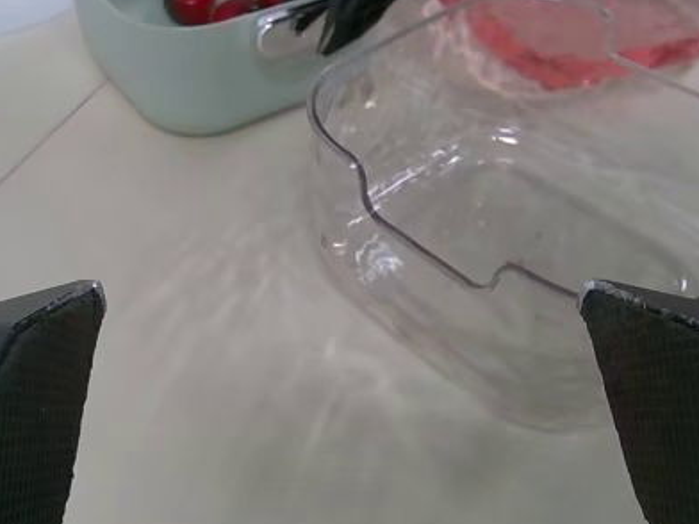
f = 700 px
<question>How far from the camera would you say the surface at x=678, y=494 is? No need to be exact.</question>
<answer>8 cm, roughly.</answer>
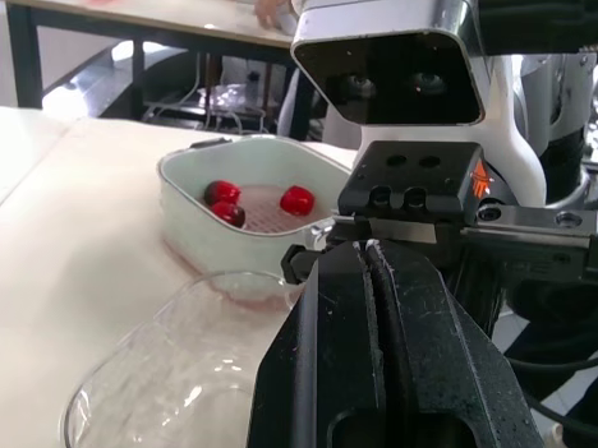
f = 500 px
<question>How far from the camera would you say the colander @ x=265, y=208 is? No need to be exact.</question>
<answer>48 cm, roughly.</answer>
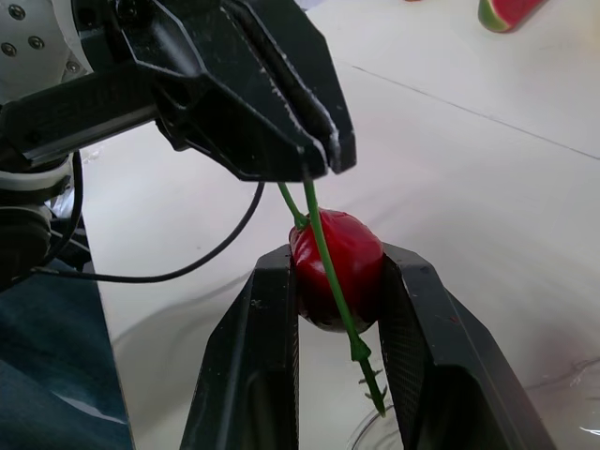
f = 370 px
<question>How far from the camera would you say the green stem @ x=330, y=277 is? No need to be exact.</question>
<answer>8 cm, roughly.</answer>
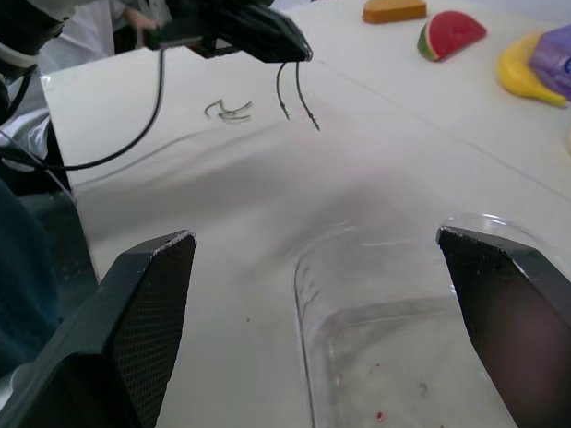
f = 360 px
<question>How far from the camera would you say the surface at x=191, y=41 is? No need to be exact.</question>
<answer>26 cm, roughly.</answer>
